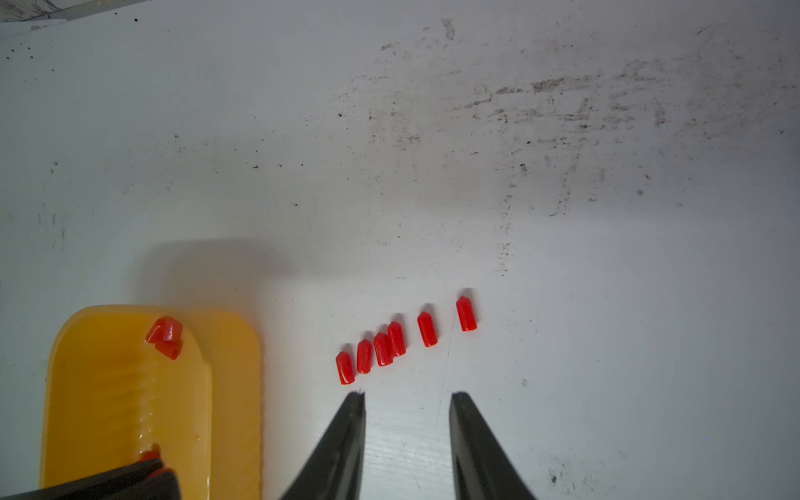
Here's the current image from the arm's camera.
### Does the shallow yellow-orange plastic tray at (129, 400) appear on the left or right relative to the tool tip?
left

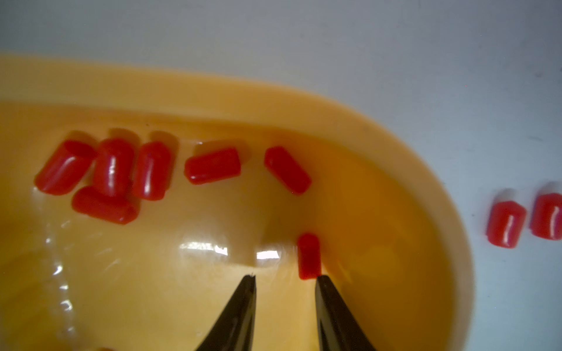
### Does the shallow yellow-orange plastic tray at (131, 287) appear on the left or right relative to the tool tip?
left

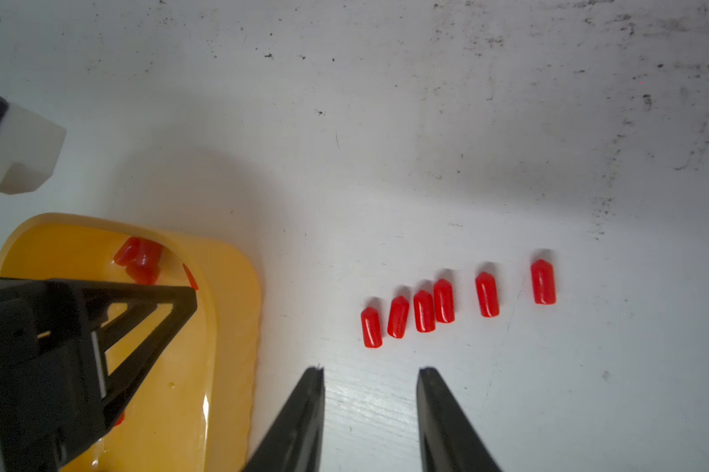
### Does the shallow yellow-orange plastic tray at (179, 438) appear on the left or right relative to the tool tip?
left

